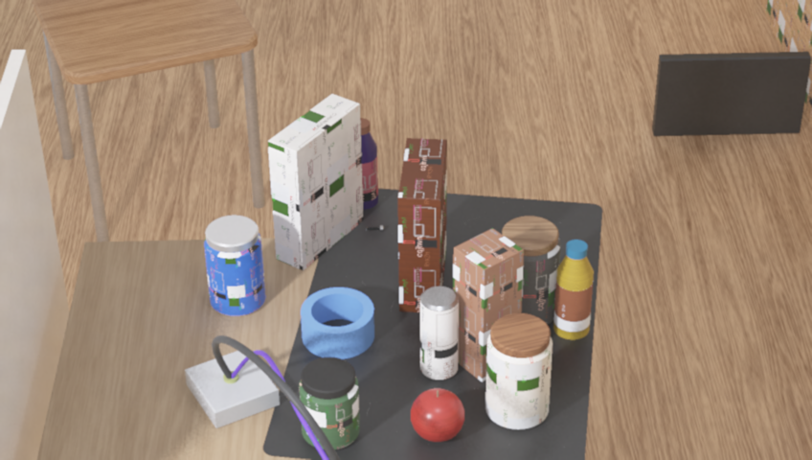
Input: What's the distance to the jar at x=518, y=371 from the camera position? Round it.
Output: 2.2 meters
Input: Measure the surface at x=548, y=292 to the surface at x=797, y=114, straight line. Round it.
Output: 2.0 meters
Input: i need the depth for the box at x=421, y=219
Round it.
Output: 2.4 meters
